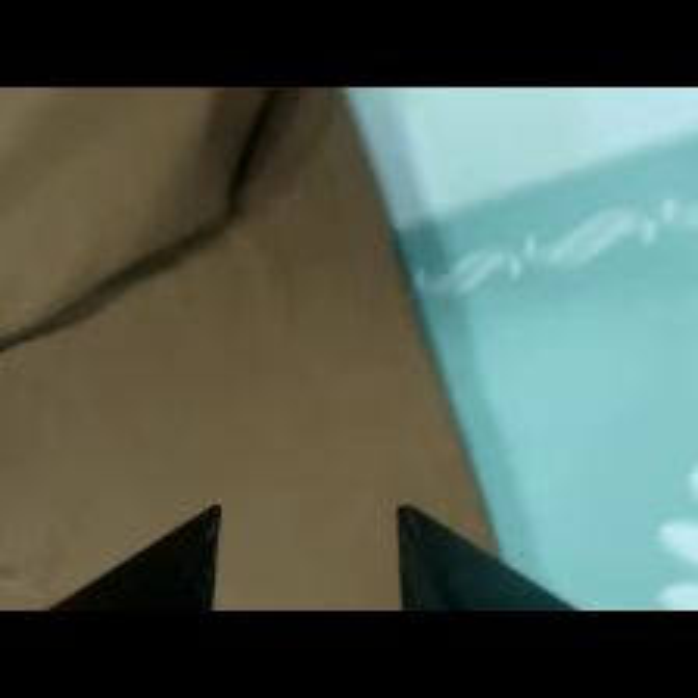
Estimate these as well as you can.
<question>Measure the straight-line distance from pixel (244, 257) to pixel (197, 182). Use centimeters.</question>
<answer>3.1</answer>
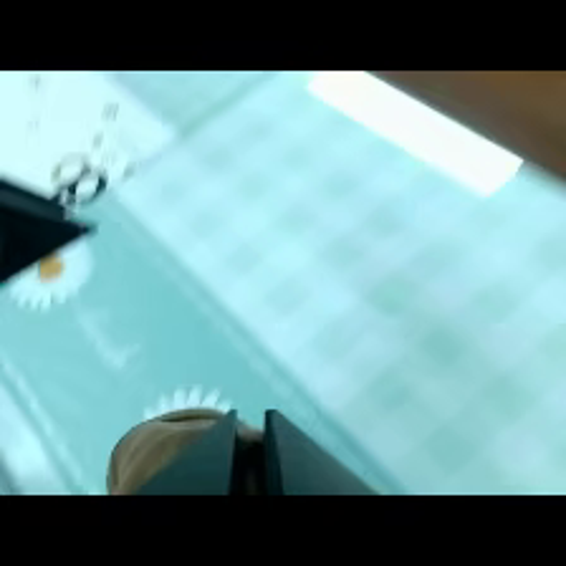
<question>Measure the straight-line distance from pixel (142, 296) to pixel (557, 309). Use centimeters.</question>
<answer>44.6</answer>
